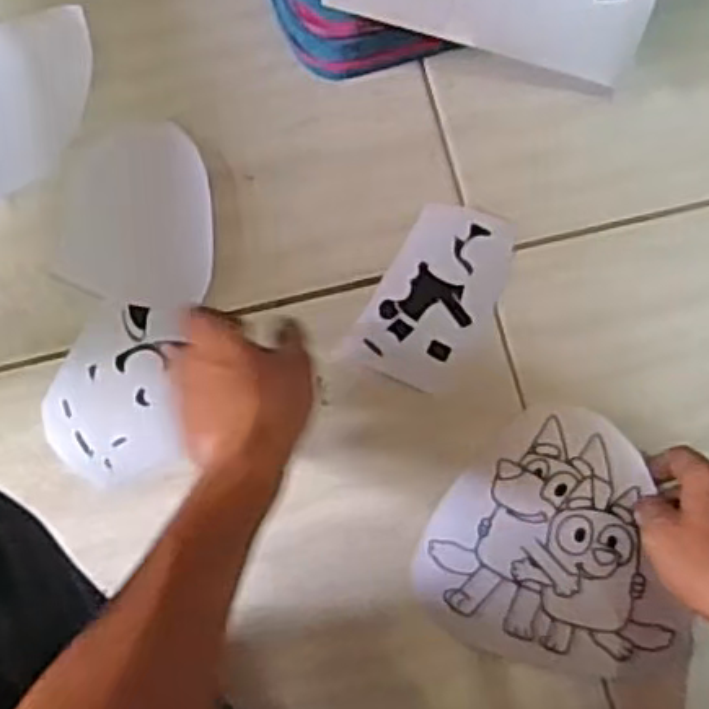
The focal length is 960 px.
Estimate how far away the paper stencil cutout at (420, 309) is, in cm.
63.1
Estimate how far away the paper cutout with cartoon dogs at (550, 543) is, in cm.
58.8
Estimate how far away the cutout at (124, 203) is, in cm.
63.7
